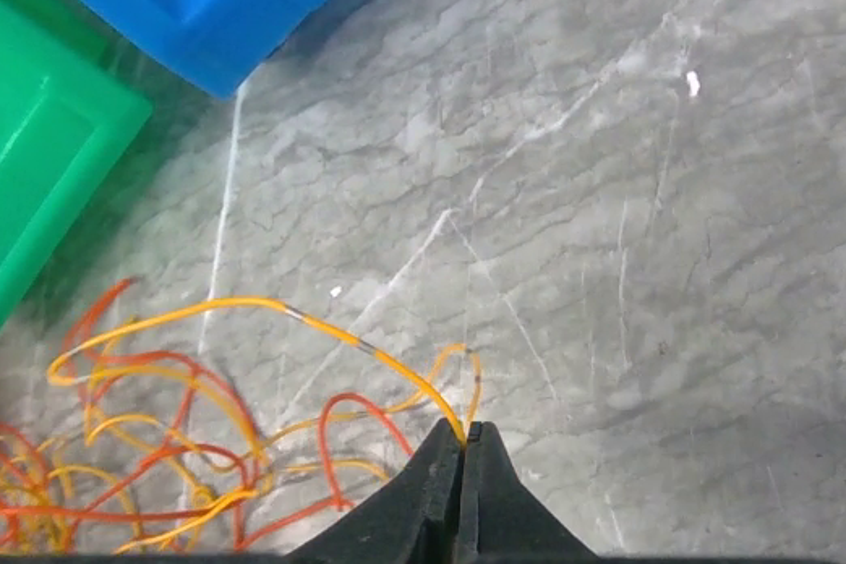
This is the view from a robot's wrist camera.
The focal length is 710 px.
Prompt: Was the camera aimed too far right to have the blue bin @ (x=205, y=13) centred?
Response: yes

Prompt: If this photo were flipped left-to-right, on which side would the blue bin @ (x=205, y=13) appear, left or right?
Response: right

